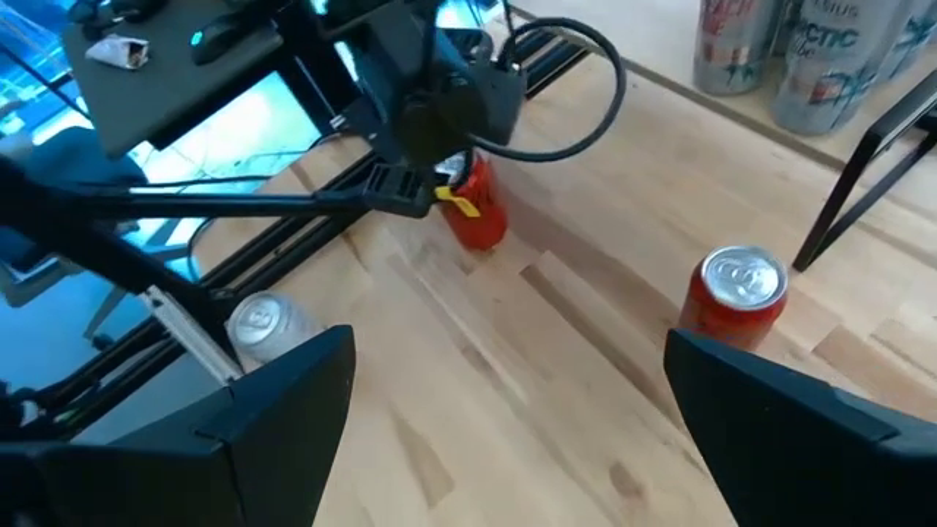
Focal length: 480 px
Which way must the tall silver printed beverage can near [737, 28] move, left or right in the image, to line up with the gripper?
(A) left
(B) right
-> (A) left
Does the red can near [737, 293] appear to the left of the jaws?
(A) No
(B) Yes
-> (A) No
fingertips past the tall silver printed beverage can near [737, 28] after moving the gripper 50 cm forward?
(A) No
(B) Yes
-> (B) Yes
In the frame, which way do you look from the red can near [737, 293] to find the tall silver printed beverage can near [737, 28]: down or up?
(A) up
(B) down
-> (A) up
